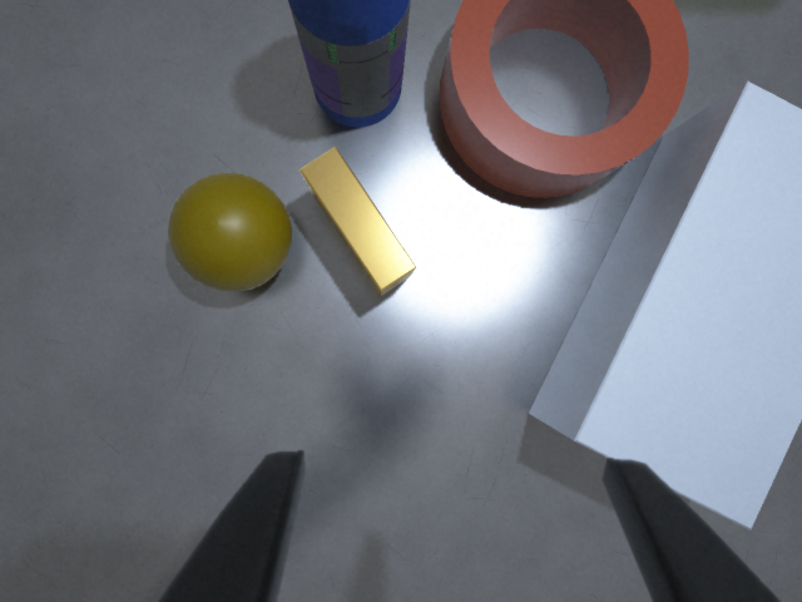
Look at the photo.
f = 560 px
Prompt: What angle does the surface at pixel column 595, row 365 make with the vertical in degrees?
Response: 0

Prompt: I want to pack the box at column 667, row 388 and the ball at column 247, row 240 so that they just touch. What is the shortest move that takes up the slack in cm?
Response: 15

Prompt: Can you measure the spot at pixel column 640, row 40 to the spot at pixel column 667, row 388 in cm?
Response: 16

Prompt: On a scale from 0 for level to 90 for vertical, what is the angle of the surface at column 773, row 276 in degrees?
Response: 0

